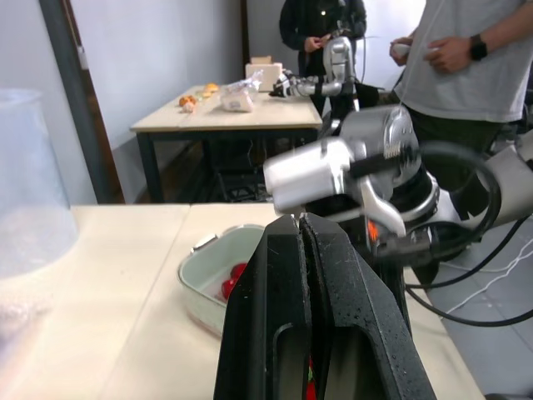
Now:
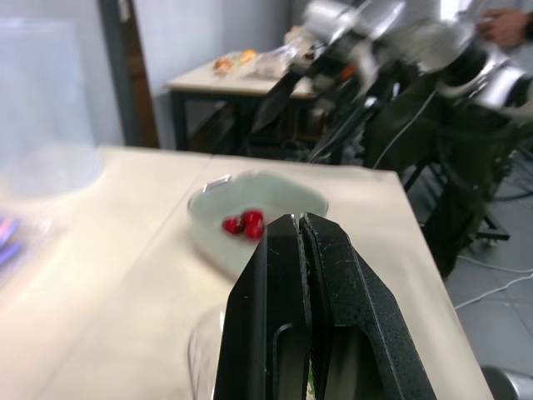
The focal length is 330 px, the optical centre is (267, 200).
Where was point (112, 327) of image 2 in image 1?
out of view
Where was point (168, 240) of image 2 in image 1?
[159, 308]
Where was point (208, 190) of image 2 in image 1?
[196, 251]
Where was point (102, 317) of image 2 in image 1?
out of view
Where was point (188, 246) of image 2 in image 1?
[181, 312]
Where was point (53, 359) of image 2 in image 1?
out of view
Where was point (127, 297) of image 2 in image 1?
[123, 384]
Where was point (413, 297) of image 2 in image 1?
[414, 339]
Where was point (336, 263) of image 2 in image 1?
on the gripper
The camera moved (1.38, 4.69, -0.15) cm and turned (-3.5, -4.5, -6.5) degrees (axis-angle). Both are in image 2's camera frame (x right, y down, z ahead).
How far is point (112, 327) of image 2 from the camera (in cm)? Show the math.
In image 1: out of view, so can't triangulate
Estimated depth ≈ 33.1 cm
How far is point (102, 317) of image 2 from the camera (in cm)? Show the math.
In image 1: out of view, so can't triangulate
Estimated depth ≈ 34.2 cm
